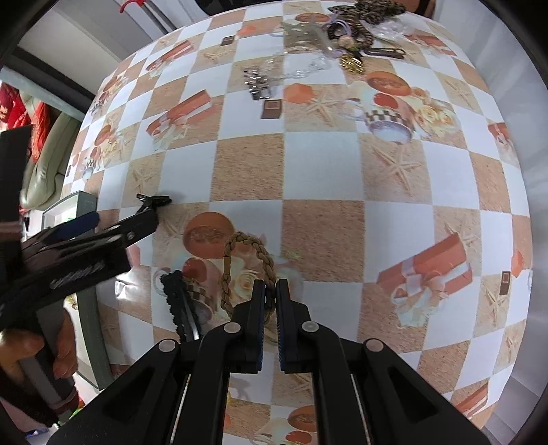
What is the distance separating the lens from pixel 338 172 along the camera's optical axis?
0.163 metres

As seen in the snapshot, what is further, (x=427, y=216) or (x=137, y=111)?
(x=137, y=111)

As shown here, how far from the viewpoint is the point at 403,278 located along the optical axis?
0.143 metres

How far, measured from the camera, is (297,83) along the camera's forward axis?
0.179m

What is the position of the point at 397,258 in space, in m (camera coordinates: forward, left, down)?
(0.146, -0.103, 0.019)

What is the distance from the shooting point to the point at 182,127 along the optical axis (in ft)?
0.672

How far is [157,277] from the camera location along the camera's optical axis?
0.191 metres

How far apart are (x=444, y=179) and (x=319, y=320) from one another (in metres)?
0.171

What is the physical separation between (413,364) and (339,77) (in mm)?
292

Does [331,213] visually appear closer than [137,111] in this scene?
Yes

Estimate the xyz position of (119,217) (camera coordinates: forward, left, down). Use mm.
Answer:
(213, 184, -20)

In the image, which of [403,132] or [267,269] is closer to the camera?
[267,269]

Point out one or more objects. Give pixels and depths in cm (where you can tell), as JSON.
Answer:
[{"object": "black zigzag hair clip", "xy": [178, 301], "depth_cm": 17.4}, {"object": "tan braided bracelet", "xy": [236, 259]}]

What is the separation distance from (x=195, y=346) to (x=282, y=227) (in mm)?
118

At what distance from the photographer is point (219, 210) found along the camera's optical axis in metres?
0.182

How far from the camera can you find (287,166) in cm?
17.3

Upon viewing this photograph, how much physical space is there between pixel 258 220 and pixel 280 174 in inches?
1.70

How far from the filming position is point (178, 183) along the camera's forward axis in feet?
0.642
